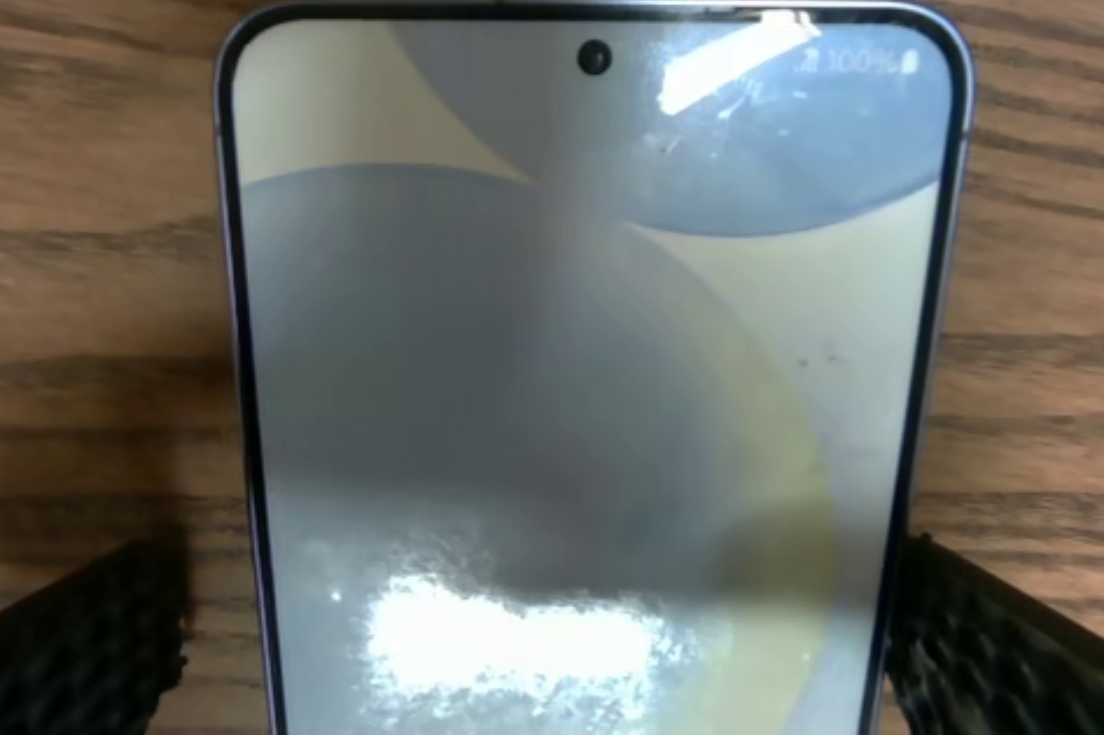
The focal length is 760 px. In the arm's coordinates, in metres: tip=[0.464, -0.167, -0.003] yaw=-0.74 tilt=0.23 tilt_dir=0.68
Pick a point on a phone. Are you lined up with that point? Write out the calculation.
Phone: at (591, 206)
Spot straight below the gripper: (505, 584)
Offset right in the image ≈ 0.009 m
Offset up in the image ≈ 0.047 m
Image right, in the arm's axes = (cos(yaw), sin(yaw)) = (cos(-0.74), sin(-0.74)) = (0.738, -0.674)
Image up, in the arm's axes = (-sin(yaw), cos(yaw)) = (0.674, 0.738)
Move = offset right × image right + offset up × image up = 0.009 × (0.738, -0.674) + 0.047 × (0.674, 0.738) = (0.038, 0.029) m
Goal = tip + move = (0.464, -0.167) + (0.038, 0.029) = (0.502, -0.138) m
Length of the move = √(0.038² + 0.029²) = 0.048 m
Lined up (within 0.02 m)? 0.048 ≥ 0.02, so no
